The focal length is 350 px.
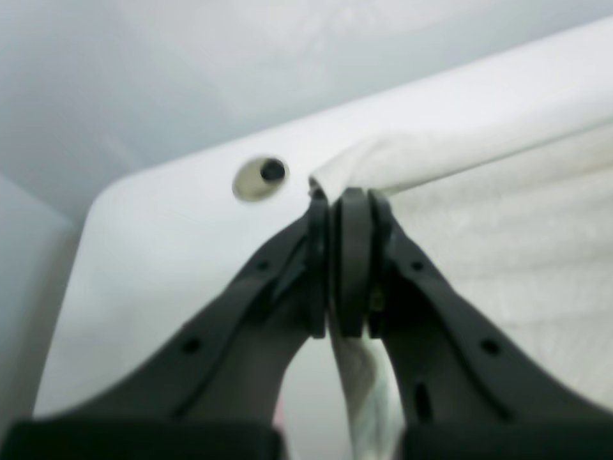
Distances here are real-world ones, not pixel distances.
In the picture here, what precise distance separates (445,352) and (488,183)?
0.253 m

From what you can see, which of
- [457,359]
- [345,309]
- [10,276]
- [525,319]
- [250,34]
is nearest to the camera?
[457,359]

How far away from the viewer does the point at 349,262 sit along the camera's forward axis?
0.311ft

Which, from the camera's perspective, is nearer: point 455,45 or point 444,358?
point 444,358

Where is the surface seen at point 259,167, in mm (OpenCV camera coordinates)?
(-55, -75, 427)

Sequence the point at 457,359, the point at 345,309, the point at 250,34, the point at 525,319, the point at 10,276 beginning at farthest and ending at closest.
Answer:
1. the point at 10,276
2. the point at 250,34
3. the point at 525,319
4. the point at 345,309
5. the point at 457,359

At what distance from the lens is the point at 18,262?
0.554m

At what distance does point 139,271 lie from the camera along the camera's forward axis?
0.394 meters

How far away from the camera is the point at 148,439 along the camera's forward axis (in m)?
0.040

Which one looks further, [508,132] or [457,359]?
[508,132]

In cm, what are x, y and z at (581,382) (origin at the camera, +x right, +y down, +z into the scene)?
(16.7, 9.3, 19.1)

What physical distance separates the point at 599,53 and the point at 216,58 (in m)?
0.426

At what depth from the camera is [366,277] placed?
0.311ft

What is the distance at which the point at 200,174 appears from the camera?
1.510ft

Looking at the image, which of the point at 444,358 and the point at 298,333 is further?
the point at 298,333

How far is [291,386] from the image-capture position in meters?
0.268

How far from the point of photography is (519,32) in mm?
395

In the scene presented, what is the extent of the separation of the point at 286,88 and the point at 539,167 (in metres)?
0.310

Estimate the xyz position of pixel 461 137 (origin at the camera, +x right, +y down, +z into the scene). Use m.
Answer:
(0.155, -0.092, 0.332)

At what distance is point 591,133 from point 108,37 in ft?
1.613

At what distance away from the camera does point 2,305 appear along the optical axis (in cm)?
52.2

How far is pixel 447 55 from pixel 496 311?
1.101 feet
